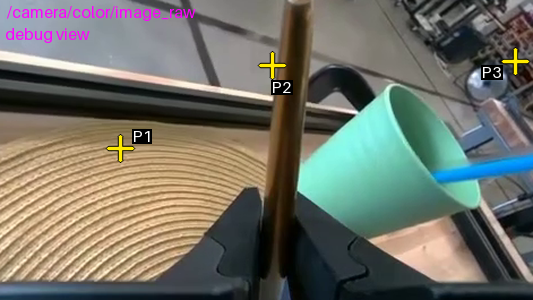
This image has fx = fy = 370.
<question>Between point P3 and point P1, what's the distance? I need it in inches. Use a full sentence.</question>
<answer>Going straight from point P3 to point P1 covers 204.0 in.</answer>
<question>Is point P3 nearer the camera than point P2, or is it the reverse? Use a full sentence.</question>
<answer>Between point P3 and point P2, the one that comes first in depth is point P2.</answer>
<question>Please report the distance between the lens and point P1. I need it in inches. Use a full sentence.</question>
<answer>The camera's distance to point P1 comes out to 8.7 in.</answer>
